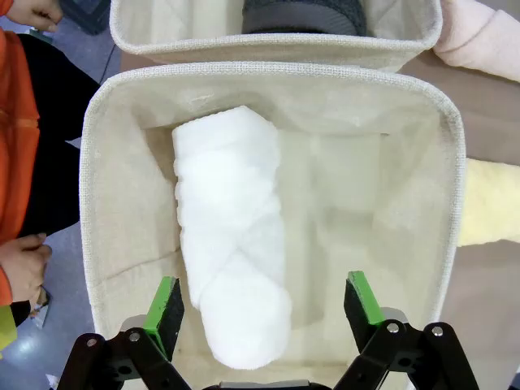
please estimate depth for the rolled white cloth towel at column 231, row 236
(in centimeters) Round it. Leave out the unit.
22
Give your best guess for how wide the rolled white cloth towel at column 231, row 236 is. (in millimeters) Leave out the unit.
83
